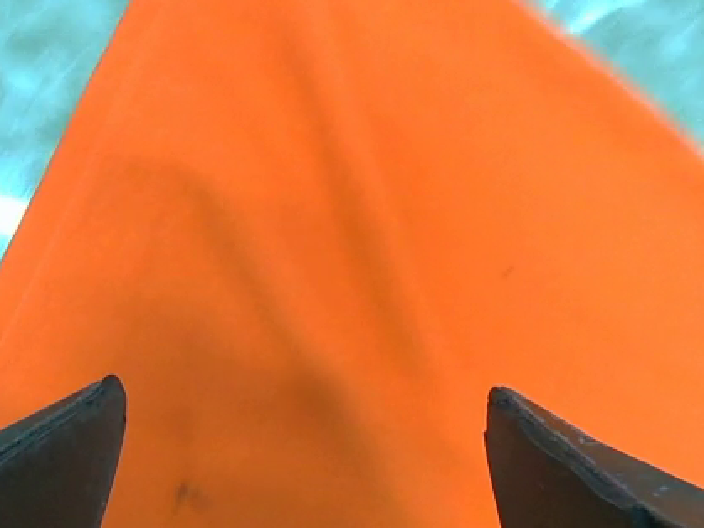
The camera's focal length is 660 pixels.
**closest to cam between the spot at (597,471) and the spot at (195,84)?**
The spot at (597,471).

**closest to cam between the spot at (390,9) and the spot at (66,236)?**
The spot at (66,236).

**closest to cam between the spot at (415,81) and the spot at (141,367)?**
The spot at (141,367).

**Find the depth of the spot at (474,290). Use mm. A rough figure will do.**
295 mm.

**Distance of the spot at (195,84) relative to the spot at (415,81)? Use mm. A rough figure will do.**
94 mm.

